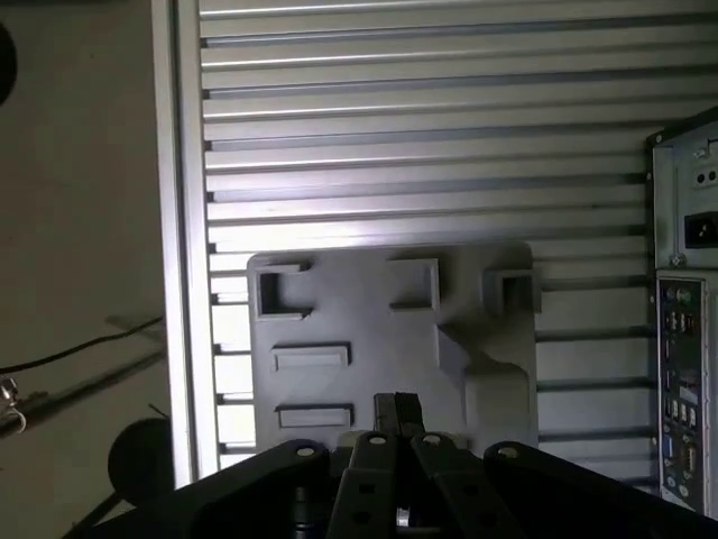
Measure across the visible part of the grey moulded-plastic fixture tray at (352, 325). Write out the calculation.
Physical size ≈ 21.5 cm
Edge pixels: (253, 357), (534, 345)
Apparent size = √((534 - 253)² + (357 - 345)²) = 281 px
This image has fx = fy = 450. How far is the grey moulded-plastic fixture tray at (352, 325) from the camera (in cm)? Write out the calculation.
Depth = focal length × physical size / apparent size = 450 × 21.5 / 281 = 34.4 cm
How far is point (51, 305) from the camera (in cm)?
117.7
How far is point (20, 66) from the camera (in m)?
1.163
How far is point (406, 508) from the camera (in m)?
0.117
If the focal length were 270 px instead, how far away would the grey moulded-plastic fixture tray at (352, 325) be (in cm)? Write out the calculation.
Depth = focal length × physical size / apparent size = 270 × 21.5 / 281 = 20.7 cm
